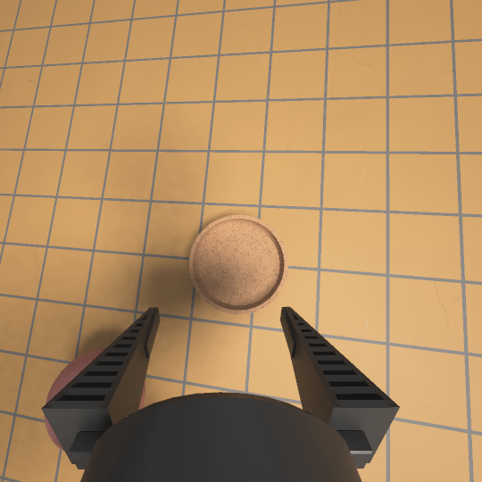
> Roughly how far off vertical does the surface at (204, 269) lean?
90 degrees.
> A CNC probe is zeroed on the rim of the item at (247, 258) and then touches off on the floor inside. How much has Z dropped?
0.9 centimeters.
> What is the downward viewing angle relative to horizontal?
80 degrees.
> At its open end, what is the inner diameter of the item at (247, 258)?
7.6 centimeters.
